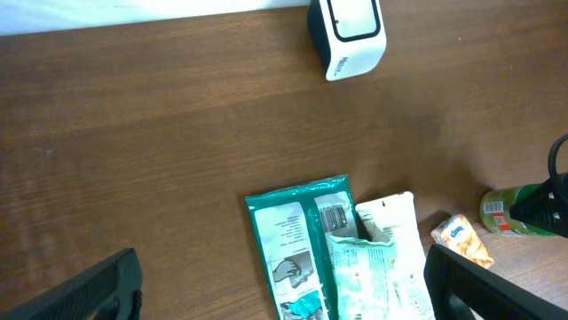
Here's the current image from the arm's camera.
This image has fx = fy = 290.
Query: If the image gets a direction arrow showing which way the gripper must move to reach the barcode at column 333, row 216, does it point right or left?
A: left
B: right
Result: B
Query: Suppose someone nudged the barcode at column 333, row 216 closer to the gripper. In the camera's view, would it shift left or right?
A: left
B: right
Result: A
